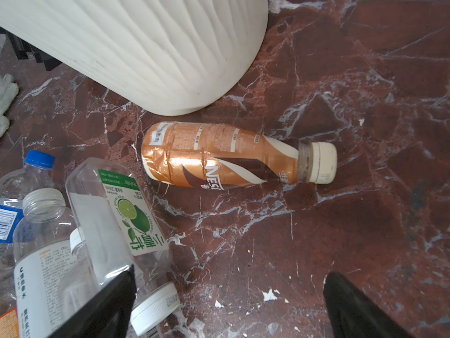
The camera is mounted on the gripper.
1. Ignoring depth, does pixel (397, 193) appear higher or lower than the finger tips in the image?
Higher
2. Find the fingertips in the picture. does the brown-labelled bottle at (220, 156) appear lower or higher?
Higher
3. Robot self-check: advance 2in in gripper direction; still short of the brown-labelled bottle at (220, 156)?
Yes
